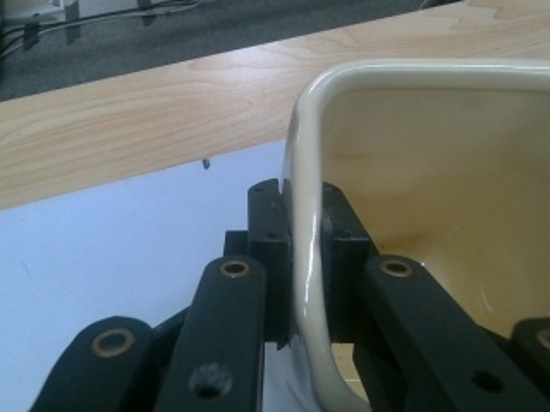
does the camera sit more than 4 inches from the surface at (x=311, y=302)
nope
Which is the more distant of the surface at (x=408, y=357) and the surface at (x=148, y=268)?
the surface at (x=148, y=268)
Has the cup wall near (x=306, y=258) got more than 2 inches of space between it and the camera?
yep
